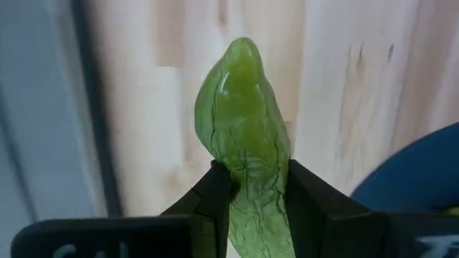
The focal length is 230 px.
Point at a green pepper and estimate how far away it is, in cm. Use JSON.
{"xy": [239, 125], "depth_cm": 8.6}
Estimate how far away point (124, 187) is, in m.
0.32
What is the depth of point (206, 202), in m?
0.07
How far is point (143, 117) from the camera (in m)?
0.28
